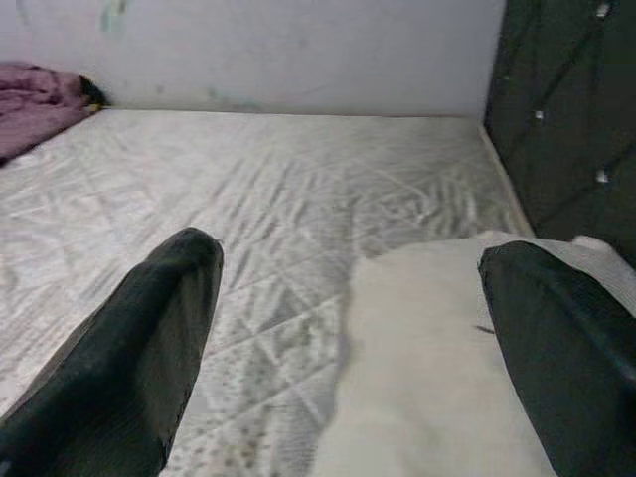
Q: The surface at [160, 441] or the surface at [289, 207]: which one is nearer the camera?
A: surface at [160, 441]
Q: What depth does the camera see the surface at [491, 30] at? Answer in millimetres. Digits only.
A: 1064
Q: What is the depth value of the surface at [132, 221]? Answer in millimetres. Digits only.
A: 831
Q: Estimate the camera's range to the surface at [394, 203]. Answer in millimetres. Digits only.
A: 849
